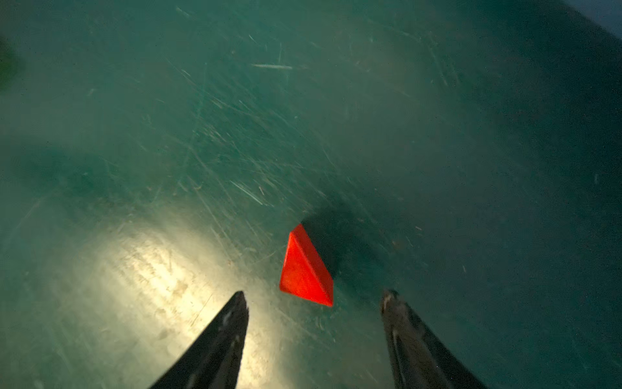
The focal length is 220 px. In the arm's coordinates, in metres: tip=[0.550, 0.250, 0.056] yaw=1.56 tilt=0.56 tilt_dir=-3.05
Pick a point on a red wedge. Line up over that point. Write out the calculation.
Red wedge: at (305, 269)
Where the gripper would land: (320, 308)
Error right in the picture ≈ -0.007 m
Error up in the picture ≈ 0.017 m
Picture right, in the arm's axes = (cos(yaw), sin(yaw)) = (cos(1.56), sin(1.56)) = (0.011, 1.000)
Picture up, in the arm's axes = (-sin(yaw), cos(yaw)) = (-1.000, 0.011)
Move = error right × picture right + error up × picture up = -0.007 × (0.011, 1.000) + 0.017 × (-1.000, 0.011) = (-0.017, -0.007) m
Target = tip + move = (0.550, 0.250) + (-0.017, -0.007) = (0.533, 0.243) m
Distance to move = √((-0.017)² + (-0.007)²) = 0.018 m
Already lined up (within 0.02 m)? 0.018 < 0.02, so yes
